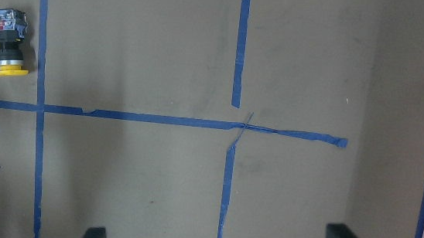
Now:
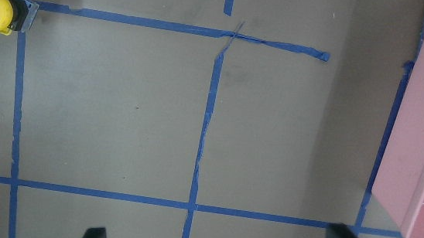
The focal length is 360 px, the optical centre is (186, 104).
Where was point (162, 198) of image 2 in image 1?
out of view
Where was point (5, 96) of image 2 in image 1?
[26, 195]
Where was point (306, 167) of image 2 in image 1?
out of view
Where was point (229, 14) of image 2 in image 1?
[237, 106]
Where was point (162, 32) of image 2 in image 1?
[172, 127]
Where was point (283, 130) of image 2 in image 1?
[305, 220]
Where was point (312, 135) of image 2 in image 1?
hidden
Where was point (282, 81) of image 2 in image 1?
[298, 170]
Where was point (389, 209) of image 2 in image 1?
out of view
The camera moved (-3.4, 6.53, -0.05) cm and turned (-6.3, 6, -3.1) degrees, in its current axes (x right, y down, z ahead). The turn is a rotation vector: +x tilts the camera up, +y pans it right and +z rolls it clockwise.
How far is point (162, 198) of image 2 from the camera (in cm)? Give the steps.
Match in image 1: out of view, so can't triangulate
Estimated depth ≈ 49.2 cm
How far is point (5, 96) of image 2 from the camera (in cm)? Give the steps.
Match in image 1: (26, 195)
Lens distortion: small
Without the rotation = (26, 195) rotated by (6.3, -6, 3.1) degrees = (-21, 148)
Disparity in y = 148 - 96 = 52 px
Pixels from centre = 148 - 104 = 44 px
Depth = (focal length × move down - pixels from centre × move ahead) / disparity = (360 × 6.53 - 44 × (-0.05)) / 52 = (2350.8 - (-2.2)) / 52 = 2353 / 52 = 45.2 cm
